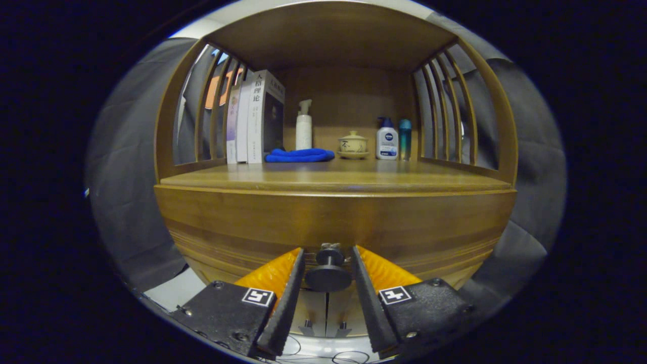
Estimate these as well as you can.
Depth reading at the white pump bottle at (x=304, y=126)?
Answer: I'd say 0.466 m.
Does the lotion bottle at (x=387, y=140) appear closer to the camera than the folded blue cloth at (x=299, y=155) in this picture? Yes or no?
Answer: no
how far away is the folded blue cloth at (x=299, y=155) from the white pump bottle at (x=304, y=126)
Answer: roughly 0.132 m
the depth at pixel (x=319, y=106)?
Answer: 0.493 m or so.
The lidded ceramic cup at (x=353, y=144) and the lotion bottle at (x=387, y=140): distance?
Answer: ~0.115 m
